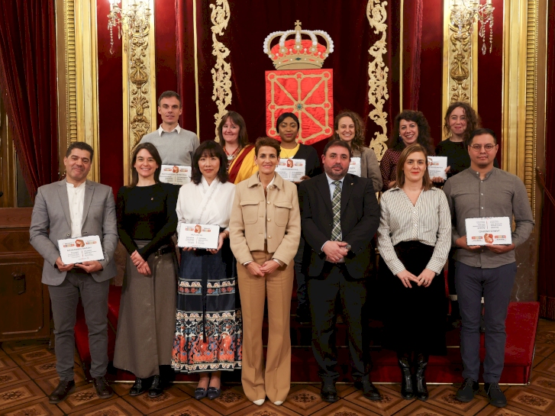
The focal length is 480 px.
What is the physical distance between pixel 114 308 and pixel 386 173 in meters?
2.50

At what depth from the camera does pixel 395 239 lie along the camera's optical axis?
9.94ft

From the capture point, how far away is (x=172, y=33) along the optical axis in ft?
16.5

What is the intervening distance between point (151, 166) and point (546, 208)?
3.95 meters

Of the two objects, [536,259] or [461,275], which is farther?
[536,259]

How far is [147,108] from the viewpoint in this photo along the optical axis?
5095 millimetres

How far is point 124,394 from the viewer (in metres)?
3.25

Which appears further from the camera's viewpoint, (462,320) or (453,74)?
(453,74)

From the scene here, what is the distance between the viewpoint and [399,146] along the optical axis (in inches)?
143

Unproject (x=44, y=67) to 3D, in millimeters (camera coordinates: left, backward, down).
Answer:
(2344, -4806, -1414)

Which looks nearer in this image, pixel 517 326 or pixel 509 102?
pixel 517 326

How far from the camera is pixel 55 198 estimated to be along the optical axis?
3136 millimetres

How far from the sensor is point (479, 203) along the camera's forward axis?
302 centimetres

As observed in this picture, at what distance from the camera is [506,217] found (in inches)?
115

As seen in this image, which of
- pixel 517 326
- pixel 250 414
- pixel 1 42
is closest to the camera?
pixel 250 414

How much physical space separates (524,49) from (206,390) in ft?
14.4

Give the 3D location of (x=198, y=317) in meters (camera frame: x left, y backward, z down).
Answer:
(0.51, -3.06, 0.70)

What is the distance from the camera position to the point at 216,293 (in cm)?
306

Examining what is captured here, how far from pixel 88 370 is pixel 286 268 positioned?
1.71m

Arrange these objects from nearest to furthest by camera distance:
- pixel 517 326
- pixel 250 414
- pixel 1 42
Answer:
pixel 250 414 < pixel 517 326 < pixel 1 42

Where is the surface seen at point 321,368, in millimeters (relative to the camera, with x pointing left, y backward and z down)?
(-285, -3101, 1047)

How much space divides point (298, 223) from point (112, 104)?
3018mm

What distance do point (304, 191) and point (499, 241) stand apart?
4.08 ft
